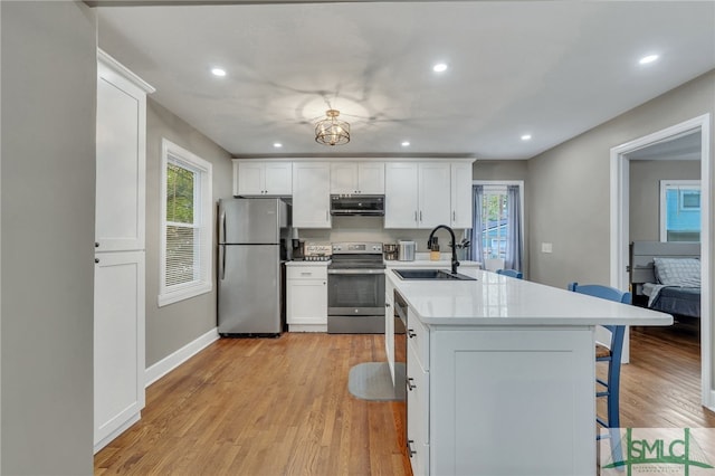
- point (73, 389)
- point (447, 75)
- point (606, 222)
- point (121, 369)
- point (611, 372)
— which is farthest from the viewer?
point (606, 222)

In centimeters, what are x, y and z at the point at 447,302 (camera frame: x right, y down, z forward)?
(40, 29, 142)

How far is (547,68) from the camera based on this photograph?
2217mm

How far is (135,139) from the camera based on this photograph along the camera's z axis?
2.04 metres

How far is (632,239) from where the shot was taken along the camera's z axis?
4.59m

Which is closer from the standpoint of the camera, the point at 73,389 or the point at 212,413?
the point at 73,389

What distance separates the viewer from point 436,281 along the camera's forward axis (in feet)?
6.95

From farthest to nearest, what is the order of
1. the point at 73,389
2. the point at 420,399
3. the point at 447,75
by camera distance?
the point at 447,75, the point at 420,399, the point at 73,389

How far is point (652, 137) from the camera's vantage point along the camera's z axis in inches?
107

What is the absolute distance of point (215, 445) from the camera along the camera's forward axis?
6.12 ft

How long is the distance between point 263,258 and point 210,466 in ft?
8.06

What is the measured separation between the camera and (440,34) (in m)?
1.84

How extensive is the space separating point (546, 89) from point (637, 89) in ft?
2.37

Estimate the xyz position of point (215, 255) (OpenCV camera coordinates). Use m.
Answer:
(-1.75, 0.21, 3.91)

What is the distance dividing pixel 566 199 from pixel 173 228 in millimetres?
4495

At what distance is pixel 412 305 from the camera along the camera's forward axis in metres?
1.35

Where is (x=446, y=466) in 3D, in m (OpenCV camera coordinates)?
(0.33, 0.85, 1.18)

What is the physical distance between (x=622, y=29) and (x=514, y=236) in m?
3.35

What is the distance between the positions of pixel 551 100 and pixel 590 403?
8.24ft

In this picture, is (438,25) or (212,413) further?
(212,413)

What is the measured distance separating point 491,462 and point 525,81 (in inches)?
96.9

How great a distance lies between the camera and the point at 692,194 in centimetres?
453

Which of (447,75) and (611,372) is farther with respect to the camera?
(447,75)
